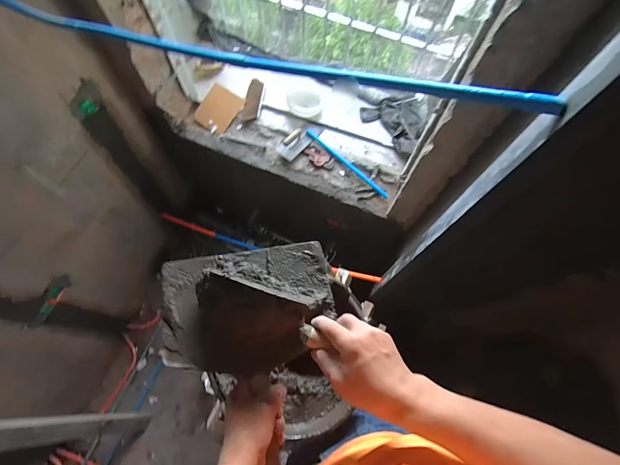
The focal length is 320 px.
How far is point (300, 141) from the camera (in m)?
1.61
